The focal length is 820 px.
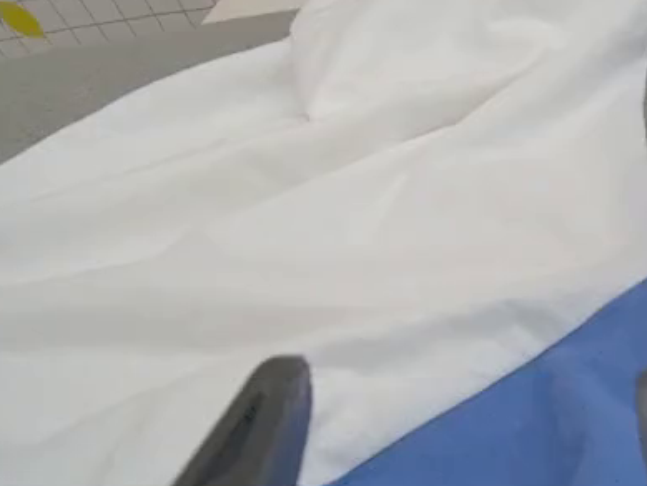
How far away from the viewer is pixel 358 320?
0.236 meters

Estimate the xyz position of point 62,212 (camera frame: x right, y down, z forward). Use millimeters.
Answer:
(-97, -11, 327)

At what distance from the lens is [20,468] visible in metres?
0.243

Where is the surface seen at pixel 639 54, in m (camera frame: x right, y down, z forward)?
(0.114, -0.068, 0.287)

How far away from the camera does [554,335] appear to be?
8.27 inches

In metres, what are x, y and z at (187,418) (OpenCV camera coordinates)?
(-0.037, 0.048, 0.230)

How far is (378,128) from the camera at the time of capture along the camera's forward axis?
29.3 centimetres

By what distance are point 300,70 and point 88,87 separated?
0.585ft

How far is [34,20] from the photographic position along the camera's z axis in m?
1.243

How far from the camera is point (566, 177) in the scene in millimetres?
255

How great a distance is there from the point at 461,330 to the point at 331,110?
0.116m

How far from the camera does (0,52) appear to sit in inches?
51.77

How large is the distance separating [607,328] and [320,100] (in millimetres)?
151

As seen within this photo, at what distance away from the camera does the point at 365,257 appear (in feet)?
0.844

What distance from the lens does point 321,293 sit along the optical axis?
0.818 ft
